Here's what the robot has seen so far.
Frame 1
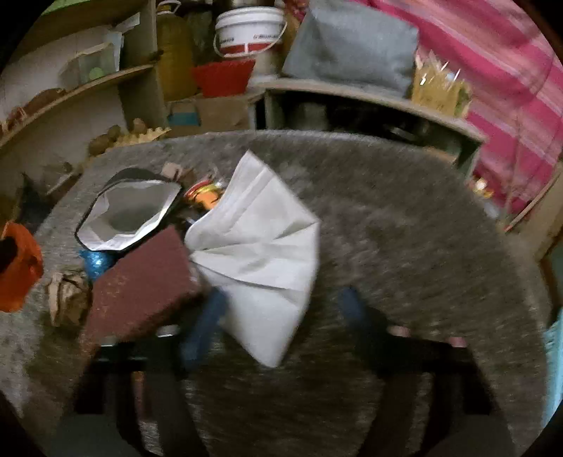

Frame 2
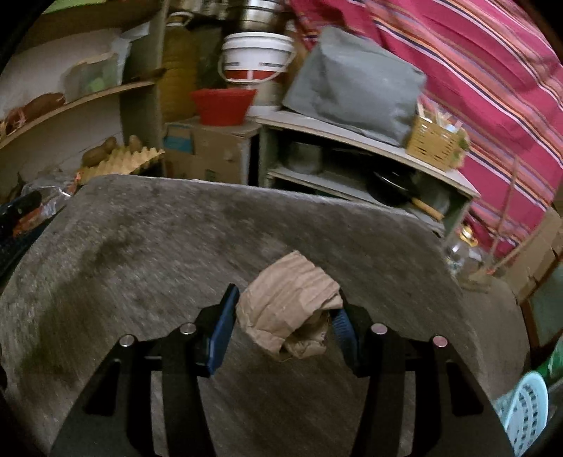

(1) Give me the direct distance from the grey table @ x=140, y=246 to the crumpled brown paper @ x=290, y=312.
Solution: 235 mm
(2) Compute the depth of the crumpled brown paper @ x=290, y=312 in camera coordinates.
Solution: 94 mm
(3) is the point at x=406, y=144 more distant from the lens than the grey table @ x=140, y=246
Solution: yes
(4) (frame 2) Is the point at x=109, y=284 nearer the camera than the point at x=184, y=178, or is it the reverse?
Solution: the point at x=109, y=284
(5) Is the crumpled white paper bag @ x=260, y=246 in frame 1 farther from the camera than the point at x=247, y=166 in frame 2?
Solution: no
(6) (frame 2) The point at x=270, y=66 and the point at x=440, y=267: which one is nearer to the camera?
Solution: the point at x=440, y=267
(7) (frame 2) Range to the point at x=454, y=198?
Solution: 555 mm
